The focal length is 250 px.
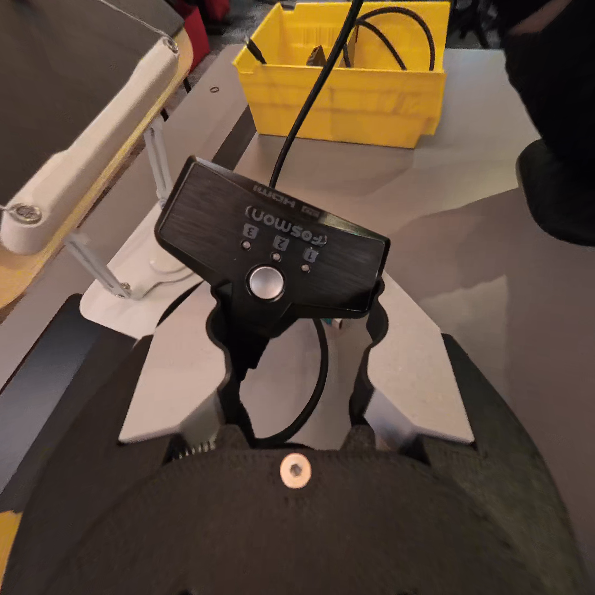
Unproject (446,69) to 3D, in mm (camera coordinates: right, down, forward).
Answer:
(291, -445, 487)

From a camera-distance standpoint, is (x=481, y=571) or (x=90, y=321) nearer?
(x=481, y=571)

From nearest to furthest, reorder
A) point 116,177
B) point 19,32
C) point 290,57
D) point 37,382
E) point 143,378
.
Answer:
1. point 143,378
2. point 19,32
3. point 37,382
4. point 290,57
5. point 116,177

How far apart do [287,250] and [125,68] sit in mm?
226

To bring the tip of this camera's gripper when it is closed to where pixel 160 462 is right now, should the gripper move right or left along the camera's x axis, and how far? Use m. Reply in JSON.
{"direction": "left", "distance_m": 0.030}

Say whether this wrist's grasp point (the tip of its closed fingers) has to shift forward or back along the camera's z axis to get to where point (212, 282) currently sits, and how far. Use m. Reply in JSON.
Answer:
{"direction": "back", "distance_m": 0.043}

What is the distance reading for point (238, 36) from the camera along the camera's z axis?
228.6 centimetres

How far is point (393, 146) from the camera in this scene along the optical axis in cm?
39.7

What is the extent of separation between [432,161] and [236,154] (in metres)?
0.313

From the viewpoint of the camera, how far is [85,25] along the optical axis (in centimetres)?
18.5

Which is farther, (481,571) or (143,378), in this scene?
(143,378)

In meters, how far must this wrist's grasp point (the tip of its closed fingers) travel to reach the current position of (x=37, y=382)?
0.330

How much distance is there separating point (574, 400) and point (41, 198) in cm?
42.9

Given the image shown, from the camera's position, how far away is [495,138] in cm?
39.2

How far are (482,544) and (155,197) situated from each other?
0.475 metres

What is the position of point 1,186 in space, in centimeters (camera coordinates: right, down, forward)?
(-16.3, -6.1, 13.8)

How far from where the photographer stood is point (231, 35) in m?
2.307

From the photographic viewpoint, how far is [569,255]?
294 mm

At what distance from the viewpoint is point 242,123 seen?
0.460 meters

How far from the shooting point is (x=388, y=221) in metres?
0.337

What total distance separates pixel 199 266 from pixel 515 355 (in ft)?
1.005

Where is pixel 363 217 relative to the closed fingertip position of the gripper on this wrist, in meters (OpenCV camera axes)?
(0.090, -0.094, 0.191)

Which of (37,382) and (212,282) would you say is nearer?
(212,282)

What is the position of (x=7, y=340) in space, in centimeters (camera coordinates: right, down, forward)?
(-34.9, 5.2, 30.0)

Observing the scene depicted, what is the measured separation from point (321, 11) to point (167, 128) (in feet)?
1.095

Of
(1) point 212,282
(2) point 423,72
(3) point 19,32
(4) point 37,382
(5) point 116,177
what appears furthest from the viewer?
(5) point 116,177

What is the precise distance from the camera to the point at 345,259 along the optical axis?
0.108 metres
